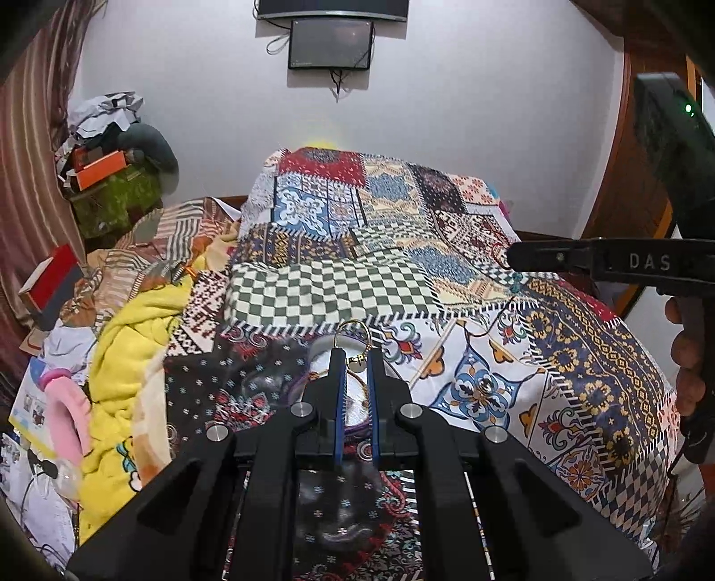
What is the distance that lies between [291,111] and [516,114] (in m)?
1.31

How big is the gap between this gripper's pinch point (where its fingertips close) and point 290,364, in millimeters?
153

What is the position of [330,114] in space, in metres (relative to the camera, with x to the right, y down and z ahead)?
(-0.144, -0.901, 1.222)

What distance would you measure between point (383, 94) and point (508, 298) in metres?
1.31

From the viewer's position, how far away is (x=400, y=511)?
15.6 centimetres

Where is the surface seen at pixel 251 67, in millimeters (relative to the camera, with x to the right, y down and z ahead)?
(-543, -1119, 980)

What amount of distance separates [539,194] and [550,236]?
45.2 centimetres

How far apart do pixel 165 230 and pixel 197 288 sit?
2.215 ft

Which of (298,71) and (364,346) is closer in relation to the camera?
(364,346)

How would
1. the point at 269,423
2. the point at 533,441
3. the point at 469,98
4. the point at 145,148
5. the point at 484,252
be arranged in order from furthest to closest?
the point at 469,98, the point at 145,148, the point at 484,252, the point at 533,441, the point at 269,423

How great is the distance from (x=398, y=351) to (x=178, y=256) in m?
0.77

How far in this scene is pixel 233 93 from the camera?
105.7 cm

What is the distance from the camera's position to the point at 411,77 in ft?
3.61

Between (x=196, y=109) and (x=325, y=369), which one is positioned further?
(x=196, y=109)

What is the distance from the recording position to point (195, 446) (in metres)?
0.06

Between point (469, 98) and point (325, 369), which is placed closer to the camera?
point (325, 369)

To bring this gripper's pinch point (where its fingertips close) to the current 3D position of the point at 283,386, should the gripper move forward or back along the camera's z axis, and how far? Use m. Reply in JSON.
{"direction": "forward", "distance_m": 0.112}

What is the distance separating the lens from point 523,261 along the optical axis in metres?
0.15

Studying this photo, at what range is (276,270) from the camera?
350mm

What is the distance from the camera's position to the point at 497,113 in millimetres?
1220

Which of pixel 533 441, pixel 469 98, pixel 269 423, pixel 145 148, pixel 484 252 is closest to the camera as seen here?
pixel 269 423

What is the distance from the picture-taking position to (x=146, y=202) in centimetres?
114.5

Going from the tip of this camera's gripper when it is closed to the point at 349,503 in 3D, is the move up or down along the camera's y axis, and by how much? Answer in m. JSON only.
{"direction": "down", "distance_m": 0.126}

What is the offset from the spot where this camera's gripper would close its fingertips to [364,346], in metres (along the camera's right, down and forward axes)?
(0.006, 0.021, 0.128)

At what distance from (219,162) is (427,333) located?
5.041ft

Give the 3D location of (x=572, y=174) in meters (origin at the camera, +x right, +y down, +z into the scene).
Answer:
(1.596, -0.843, 1.454)

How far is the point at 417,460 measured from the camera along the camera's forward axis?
6.4 cm
